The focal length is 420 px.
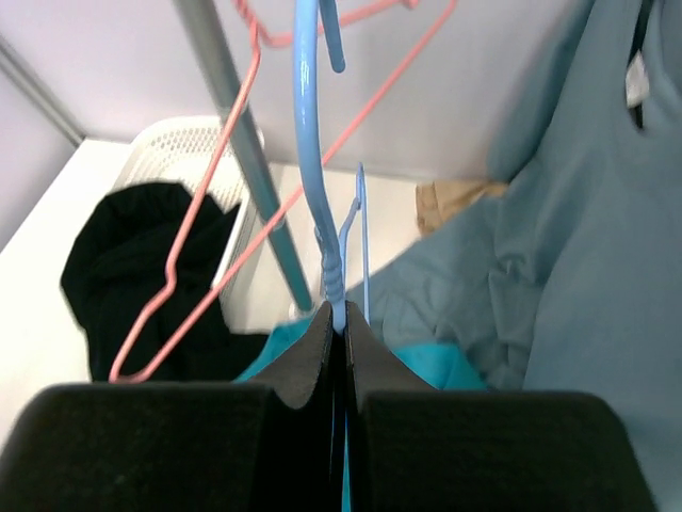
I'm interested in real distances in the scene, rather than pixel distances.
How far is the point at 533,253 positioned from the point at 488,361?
14.5 cm

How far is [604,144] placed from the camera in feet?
1.00

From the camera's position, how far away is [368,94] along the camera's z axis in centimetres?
58.1

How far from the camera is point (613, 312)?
24.1 cm

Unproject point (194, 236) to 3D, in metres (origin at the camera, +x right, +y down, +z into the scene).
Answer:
(-0.211, -0.031, 0.581)

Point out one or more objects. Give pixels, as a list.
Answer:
- light-blue wire hanger [310,160]

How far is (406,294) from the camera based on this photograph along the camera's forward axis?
58.0 centimetres

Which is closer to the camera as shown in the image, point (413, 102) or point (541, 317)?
point (541, 317)

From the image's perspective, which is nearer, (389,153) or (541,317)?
(541,317)

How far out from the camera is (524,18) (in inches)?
17.32

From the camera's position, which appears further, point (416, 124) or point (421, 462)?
point (416, 124)

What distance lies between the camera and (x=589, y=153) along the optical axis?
1.104ft

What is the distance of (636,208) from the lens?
0.24m

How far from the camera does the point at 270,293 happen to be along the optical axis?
62.0cm

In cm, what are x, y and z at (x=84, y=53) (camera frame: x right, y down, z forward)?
(-41.1, -32.2, 64.8)

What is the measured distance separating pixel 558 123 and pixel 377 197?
11.75 inches

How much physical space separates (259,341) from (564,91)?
46.7 centimetres

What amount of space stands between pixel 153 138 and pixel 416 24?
47.9 centimetres
